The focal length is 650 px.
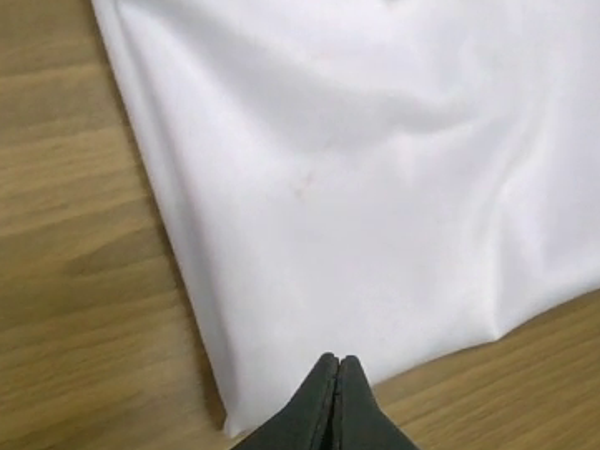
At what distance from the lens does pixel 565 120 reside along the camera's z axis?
0.261 metres

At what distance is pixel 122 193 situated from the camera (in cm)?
19.9

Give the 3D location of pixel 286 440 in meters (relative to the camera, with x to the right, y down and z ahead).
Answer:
(-0.002, 0.031, 0.092)

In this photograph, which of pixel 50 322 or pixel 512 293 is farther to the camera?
pixel 512 293

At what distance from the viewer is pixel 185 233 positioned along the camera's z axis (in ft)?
0.654

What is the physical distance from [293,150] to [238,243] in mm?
35

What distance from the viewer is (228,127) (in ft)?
0.670

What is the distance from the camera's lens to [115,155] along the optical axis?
19.9 centimetres

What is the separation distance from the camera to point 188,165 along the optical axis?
0.198 m

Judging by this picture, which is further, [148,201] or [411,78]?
[411,78]

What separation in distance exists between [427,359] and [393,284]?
32 mm

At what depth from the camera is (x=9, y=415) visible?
184 mm

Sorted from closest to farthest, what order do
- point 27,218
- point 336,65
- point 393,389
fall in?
point 27,218
point 336,65
point 393,389

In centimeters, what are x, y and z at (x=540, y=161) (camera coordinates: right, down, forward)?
(9.5, -2.5, 25.3)

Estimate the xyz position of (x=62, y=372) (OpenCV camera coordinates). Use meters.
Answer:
(-0.068, 0.043, 0.191)

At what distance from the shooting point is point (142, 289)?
0.201 m

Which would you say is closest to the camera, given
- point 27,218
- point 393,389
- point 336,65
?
point 27,218

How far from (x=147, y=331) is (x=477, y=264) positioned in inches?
4.65

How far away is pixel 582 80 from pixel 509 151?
5.4 cm

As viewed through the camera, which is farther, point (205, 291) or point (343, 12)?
point (343, 12)

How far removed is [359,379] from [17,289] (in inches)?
4.30

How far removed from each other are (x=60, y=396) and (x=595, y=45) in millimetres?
245

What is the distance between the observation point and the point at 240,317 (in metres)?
0.199
